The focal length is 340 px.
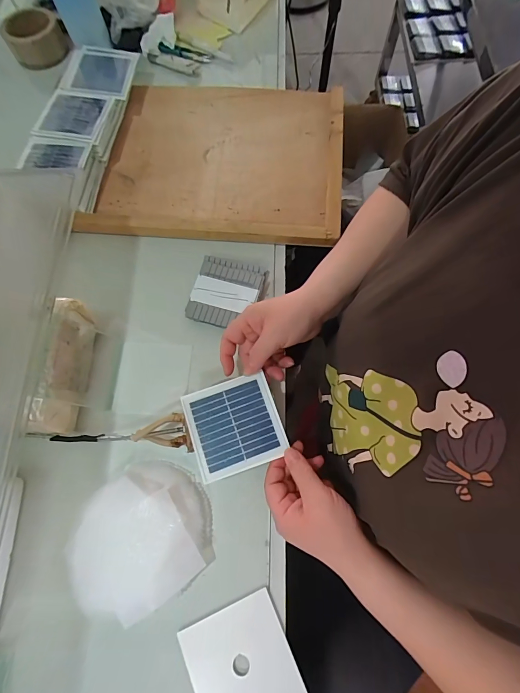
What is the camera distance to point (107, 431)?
0.41 meters

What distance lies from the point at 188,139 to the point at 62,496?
55.6cm

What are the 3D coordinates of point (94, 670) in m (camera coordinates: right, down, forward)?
(-0.165, 0.322, 0.339)

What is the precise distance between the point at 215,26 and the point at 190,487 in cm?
83.6

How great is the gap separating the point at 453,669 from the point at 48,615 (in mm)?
384

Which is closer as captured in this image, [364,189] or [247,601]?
[247,601]

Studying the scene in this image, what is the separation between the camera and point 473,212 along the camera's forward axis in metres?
0.23

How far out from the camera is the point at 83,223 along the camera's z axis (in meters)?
0.49

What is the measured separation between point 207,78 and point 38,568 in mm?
773

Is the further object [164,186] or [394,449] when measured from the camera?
[164,186]

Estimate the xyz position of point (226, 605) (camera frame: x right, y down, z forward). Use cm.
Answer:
(-3.4, 26.4, 34.7)

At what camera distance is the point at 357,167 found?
100.5 centimetres

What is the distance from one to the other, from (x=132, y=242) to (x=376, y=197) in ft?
1.13

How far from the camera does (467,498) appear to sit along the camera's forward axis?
217mm

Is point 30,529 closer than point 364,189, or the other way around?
point 30,529

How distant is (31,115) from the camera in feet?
2.66

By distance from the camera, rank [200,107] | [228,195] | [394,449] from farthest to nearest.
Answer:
[200,107] > [228,195] > [394,449]

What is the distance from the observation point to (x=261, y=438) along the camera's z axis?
361mm

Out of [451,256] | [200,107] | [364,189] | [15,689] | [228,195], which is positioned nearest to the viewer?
[451,256]

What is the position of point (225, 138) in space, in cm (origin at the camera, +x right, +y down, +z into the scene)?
(-5.6, -33.6, 55.7)

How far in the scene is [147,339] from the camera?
0.45 meters

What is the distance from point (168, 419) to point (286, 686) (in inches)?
11.05

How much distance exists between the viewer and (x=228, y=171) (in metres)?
0.53
